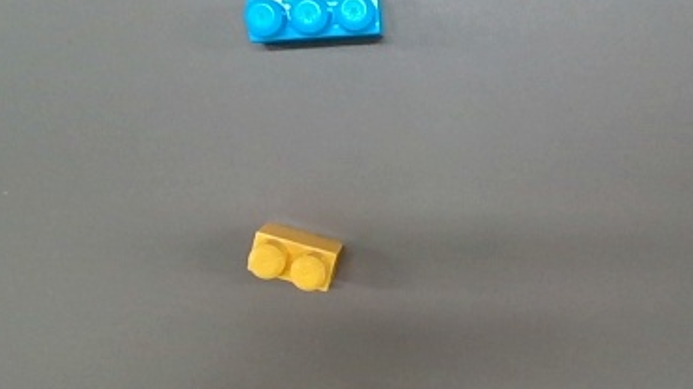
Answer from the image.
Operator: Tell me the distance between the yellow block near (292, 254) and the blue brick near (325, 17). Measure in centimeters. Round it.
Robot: 17 cm
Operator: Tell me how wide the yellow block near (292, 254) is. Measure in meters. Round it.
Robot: 0.06 m
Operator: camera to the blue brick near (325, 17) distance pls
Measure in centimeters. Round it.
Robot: 51 cm
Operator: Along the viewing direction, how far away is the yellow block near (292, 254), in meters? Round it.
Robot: 0.54 m
